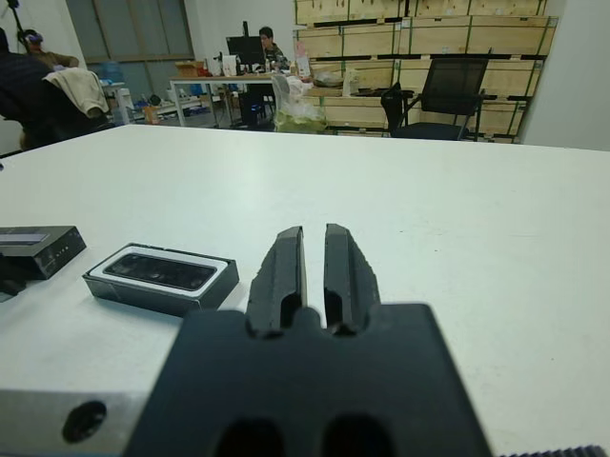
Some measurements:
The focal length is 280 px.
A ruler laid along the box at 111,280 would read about 4 inches.
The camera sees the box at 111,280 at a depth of 8 inches.
